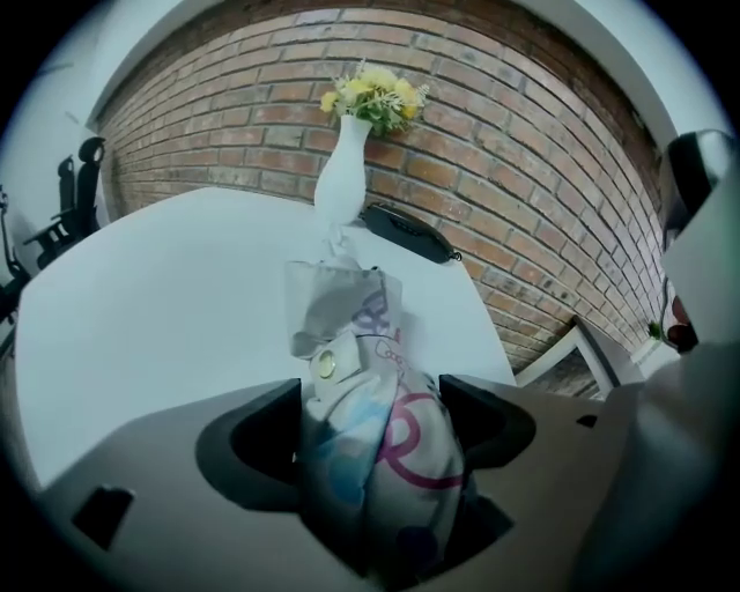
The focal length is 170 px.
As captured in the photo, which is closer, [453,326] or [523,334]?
[453,326]

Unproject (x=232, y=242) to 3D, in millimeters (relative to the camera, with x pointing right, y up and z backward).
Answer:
(-201, 76, -208)

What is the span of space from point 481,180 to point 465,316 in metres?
0.308

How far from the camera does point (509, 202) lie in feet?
1.012

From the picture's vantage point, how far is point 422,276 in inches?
10.35

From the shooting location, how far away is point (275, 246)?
224mm

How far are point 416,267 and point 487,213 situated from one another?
0.243 metres

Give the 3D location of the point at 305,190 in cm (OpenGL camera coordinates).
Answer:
(-16.1, 25.6, -37.6)

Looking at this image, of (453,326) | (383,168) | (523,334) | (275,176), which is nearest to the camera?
(453,326)

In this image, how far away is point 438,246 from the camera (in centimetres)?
29.0

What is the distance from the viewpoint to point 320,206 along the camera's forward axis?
1.021 feet

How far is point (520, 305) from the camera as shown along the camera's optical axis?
1.462 ft

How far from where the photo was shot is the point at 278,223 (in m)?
0.280

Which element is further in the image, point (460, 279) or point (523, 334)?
point (523, 334)

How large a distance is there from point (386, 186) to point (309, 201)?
0.195m

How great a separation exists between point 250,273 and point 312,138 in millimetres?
351

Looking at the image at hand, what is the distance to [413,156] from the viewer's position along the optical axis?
0.302 meters

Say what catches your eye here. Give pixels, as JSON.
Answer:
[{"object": "umbrella", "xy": [374, 380]}]
